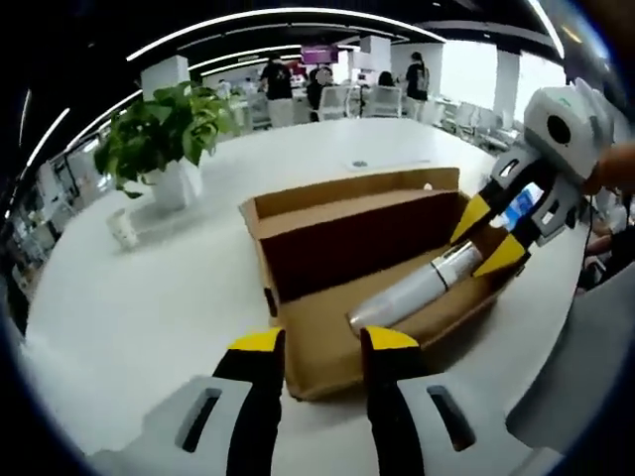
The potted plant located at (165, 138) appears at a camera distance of 29.5 centimetres.
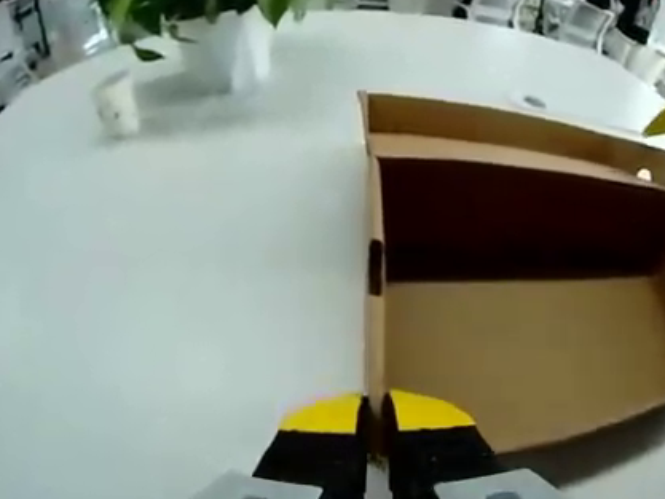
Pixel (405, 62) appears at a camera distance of 50.5 centimetres.
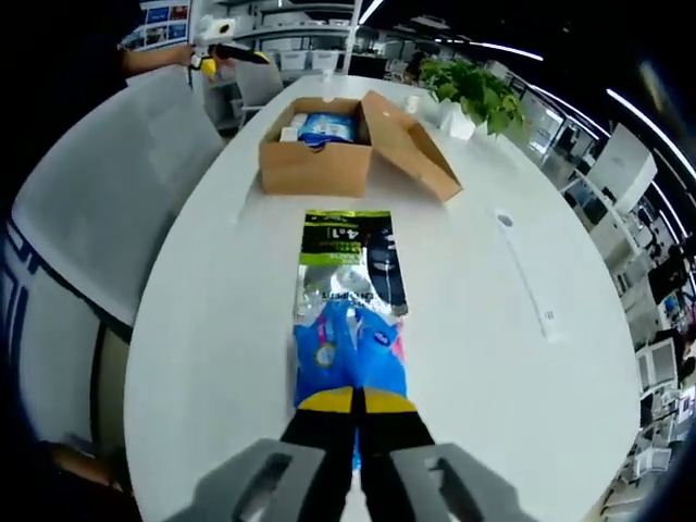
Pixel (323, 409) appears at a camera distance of 8.7 centimetres.
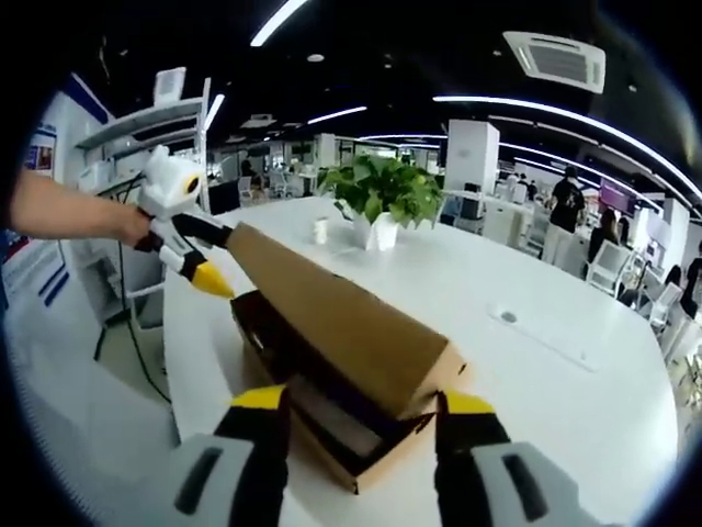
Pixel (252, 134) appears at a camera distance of 508.5 centimetres.
